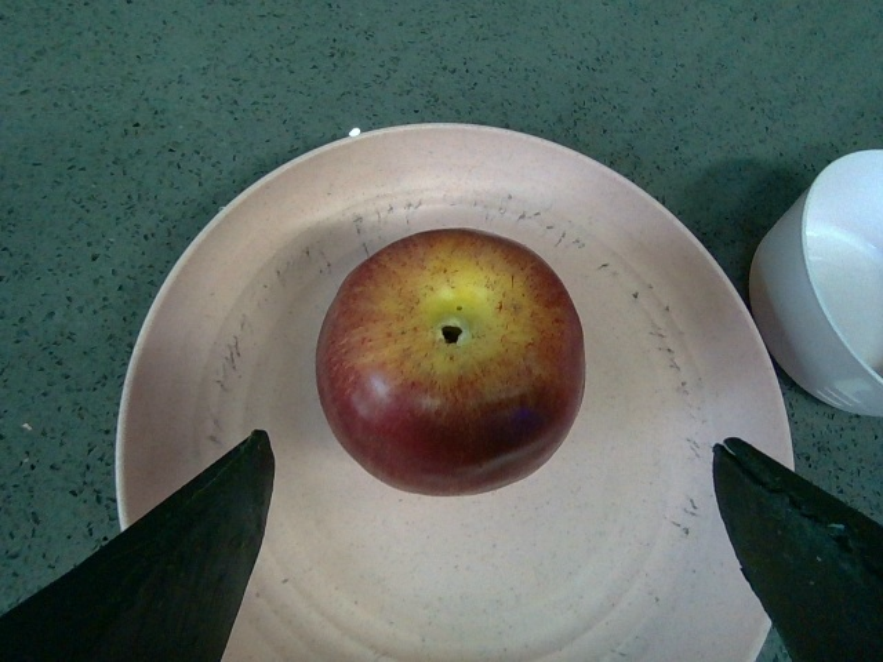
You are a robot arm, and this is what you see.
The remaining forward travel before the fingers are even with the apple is 0.03 m.
